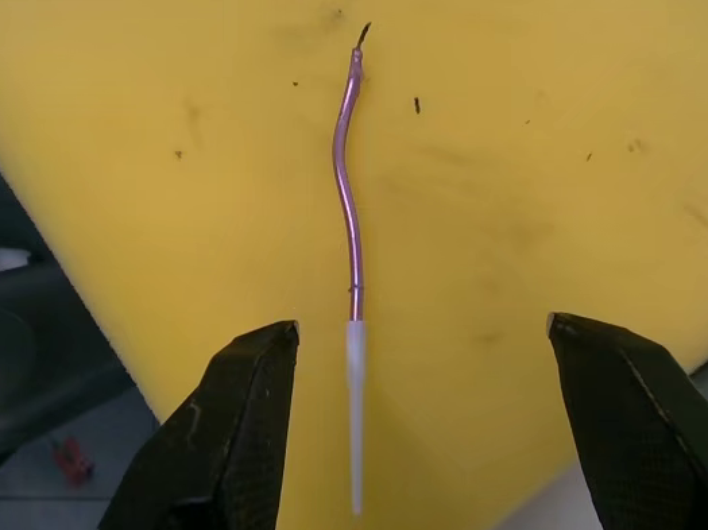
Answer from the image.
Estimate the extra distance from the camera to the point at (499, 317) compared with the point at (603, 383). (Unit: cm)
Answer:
5.6
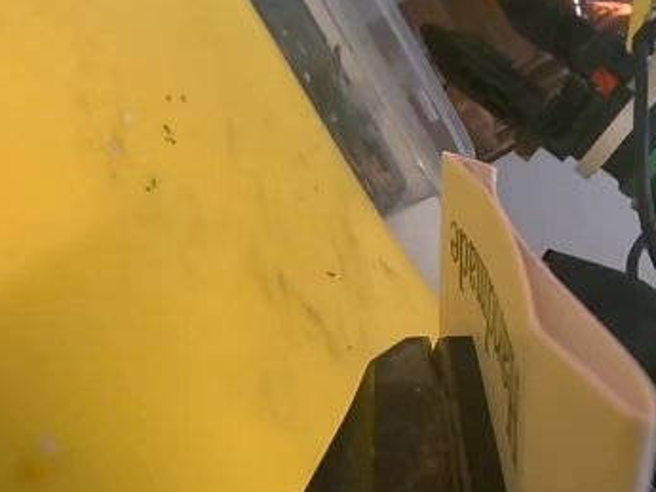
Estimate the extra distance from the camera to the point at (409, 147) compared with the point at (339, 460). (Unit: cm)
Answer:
32.1
